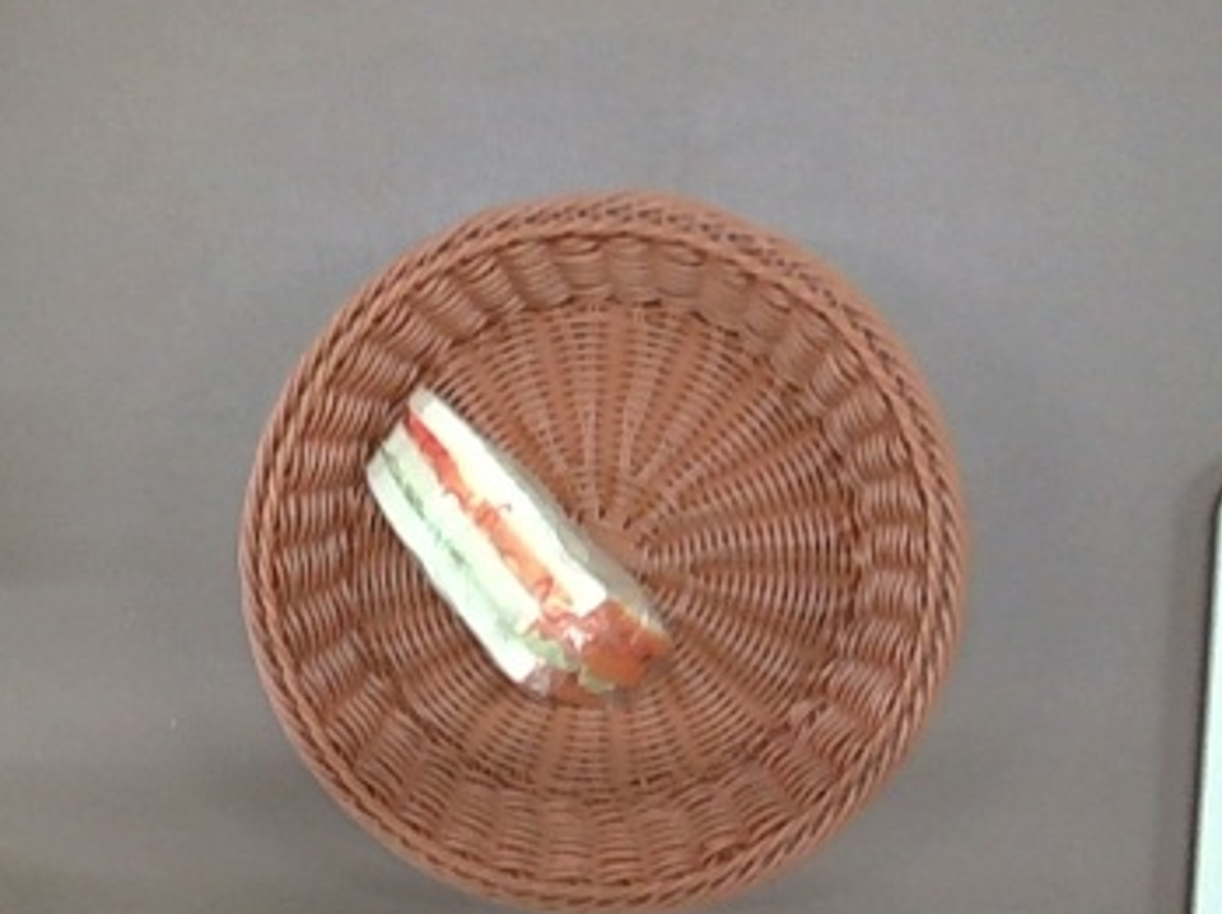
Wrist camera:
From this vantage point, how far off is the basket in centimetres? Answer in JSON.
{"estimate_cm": 55.2}

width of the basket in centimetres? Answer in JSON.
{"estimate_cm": 29.4}

